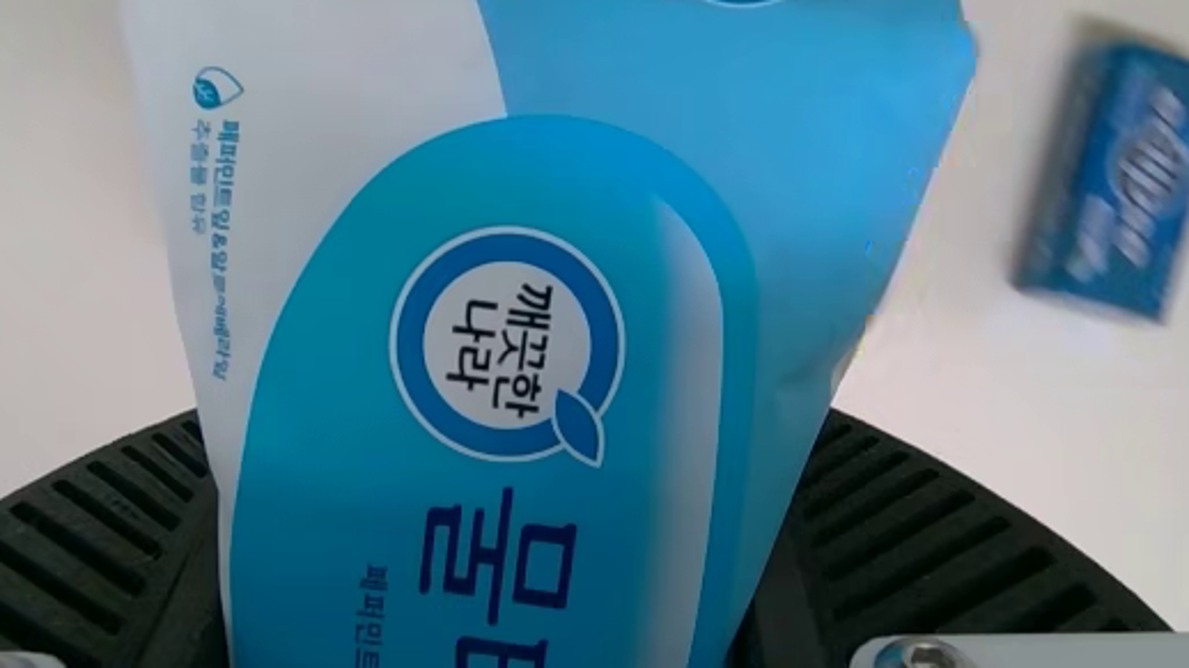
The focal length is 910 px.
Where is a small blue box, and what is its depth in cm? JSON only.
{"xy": [1128, 177], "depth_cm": 25.7}
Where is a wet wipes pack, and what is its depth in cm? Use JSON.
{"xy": [506, 492], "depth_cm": 7.6}
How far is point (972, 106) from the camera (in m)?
0.278
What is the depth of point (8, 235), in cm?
25.7
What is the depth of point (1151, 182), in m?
0.258
